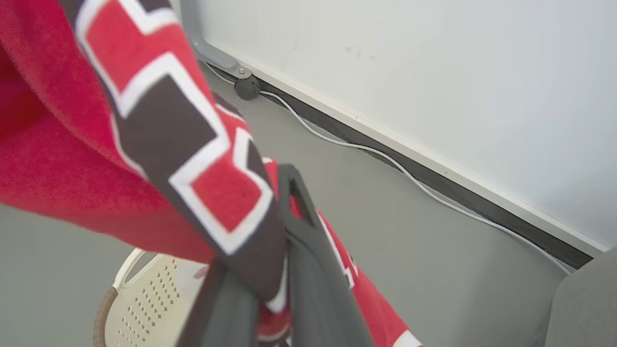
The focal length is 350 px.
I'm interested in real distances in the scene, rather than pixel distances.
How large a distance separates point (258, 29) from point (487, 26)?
0.402m

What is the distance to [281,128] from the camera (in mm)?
716

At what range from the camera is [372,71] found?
606 millimetres

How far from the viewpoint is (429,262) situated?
587mm

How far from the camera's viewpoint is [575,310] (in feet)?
1.443

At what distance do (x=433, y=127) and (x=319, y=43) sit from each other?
0.810ft

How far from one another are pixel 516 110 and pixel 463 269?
0.256 m

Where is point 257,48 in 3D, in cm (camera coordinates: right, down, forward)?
(-10.4, -26.2, 70.6)

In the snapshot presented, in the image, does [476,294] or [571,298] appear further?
[476,294]

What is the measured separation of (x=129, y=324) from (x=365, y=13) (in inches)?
21.41

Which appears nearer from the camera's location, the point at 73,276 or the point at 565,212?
the point at 73,276

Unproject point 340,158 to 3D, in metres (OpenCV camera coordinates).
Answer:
(0.062, -0.031, 0.694)

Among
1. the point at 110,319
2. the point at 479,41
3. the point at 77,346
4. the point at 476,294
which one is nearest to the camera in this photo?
the point at 110,319

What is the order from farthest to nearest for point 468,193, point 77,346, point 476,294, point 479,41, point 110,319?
point 468,193, point 476,294, point 479,41, point 77,346, point 110,319

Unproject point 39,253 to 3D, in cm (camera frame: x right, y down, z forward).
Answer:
(-39.7, 12.2, 47.2)

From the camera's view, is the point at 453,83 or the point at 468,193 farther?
the point at 468,193

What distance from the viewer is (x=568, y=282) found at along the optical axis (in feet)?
1.623

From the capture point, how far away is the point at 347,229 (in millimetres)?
599

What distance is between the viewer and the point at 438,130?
2.008 feet

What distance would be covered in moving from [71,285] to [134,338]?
0.482 ft

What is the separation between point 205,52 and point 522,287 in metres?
0.730

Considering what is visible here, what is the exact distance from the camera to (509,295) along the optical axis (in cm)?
57.5

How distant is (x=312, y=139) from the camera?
0.711 meters
